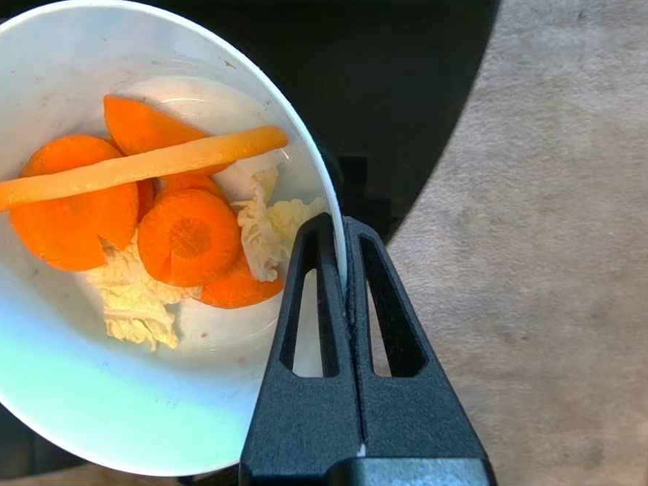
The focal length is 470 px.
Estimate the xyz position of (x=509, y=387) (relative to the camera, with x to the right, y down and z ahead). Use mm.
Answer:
(307, 240, 789)

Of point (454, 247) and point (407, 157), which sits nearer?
point (407, 157)

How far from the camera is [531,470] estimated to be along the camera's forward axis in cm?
80.8

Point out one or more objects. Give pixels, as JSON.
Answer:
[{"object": "bowl", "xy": [48, 393]}]

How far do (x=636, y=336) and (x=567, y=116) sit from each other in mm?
368

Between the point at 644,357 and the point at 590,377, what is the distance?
0.088 metres

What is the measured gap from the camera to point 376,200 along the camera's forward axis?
1.057 ft

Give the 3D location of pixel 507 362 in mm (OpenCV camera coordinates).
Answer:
(300, 197, 783)

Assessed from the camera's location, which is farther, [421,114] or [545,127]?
[545,127]

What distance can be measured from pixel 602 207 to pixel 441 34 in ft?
1.868

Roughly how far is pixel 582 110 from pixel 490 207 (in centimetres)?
19.6

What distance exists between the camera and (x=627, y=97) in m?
0.720

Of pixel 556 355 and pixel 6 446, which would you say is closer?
pixel 6 446

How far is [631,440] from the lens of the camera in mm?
791

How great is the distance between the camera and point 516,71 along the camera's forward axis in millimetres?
721

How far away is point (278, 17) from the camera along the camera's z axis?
0.311m

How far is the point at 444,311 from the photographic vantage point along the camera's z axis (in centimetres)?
77.7

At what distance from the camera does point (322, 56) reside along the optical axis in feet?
1.024
